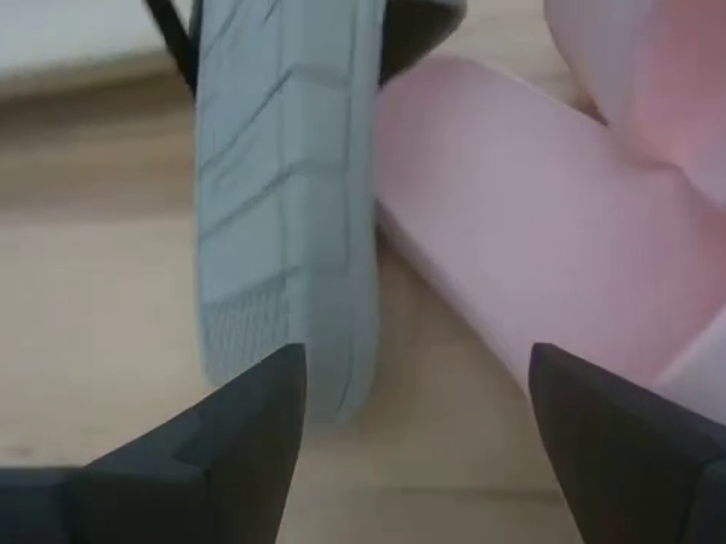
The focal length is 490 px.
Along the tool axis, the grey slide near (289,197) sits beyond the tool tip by 1.1 in.
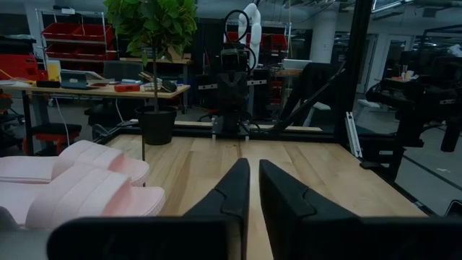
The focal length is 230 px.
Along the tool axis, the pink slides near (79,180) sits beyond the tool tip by 6.0 in.
